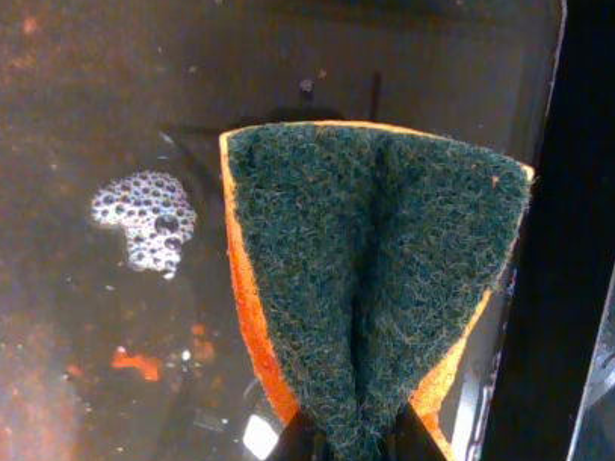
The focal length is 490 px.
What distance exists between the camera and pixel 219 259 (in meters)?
0.140

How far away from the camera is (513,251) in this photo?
5.60 inches

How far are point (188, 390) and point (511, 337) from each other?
0.322 ft

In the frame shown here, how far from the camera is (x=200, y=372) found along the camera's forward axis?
0.478ft

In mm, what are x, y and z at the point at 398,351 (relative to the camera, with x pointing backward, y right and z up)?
(-88, 17, -22)

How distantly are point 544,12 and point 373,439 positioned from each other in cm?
12.1

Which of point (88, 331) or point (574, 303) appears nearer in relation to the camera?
point (574, 303)

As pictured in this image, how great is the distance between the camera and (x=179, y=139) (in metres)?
0.134

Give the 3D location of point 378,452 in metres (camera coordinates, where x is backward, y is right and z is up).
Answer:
(-0.081, 0.012, -0.038)

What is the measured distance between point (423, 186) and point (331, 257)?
0.081 feet

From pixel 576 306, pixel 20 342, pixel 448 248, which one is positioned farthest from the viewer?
pixel 20 342

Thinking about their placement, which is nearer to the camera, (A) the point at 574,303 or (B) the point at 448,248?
(B) the point at 448,248

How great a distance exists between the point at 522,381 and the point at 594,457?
0.049 meters

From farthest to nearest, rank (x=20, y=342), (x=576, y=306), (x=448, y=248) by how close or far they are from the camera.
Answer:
(x=20, y=342) > (x=576, y=306) > (x=448, y=248)

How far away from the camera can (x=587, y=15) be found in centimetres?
12.3

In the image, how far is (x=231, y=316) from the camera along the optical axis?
14.3cm

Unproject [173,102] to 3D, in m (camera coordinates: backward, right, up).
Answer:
(-0.132, -0.034, 0.033)

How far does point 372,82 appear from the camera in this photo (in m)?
0.133

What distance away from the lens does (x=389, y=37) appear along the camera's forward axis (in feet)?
0.430

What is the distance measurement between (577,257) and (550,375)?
33 millimetres

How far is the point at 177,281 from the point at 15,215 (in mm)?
44

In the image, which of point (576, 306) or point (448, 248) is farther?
point (576, 306)

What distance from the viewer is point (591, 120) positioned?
4.70 inches
